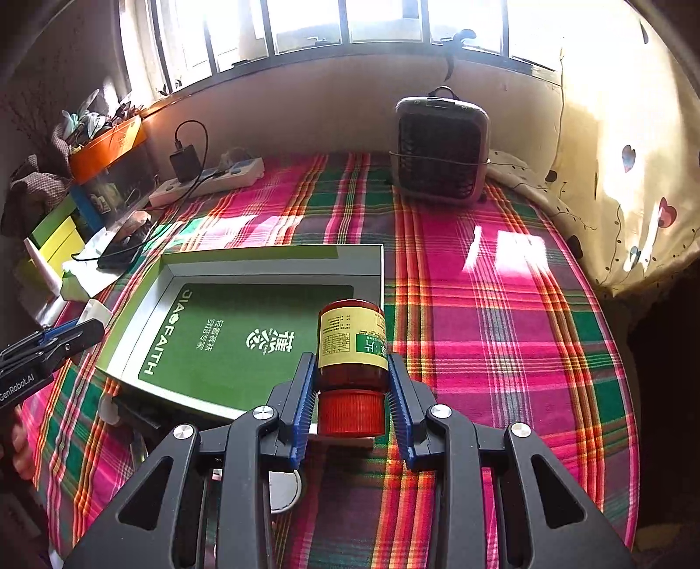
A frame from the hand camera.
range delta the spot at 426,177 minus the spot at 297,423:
22 centimetres.
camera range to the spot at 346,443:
14 centimetres.
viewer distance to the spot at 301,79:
37 centimetres.
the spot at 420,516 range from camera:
11 centimetres.
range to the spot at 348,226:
29 centimetres.
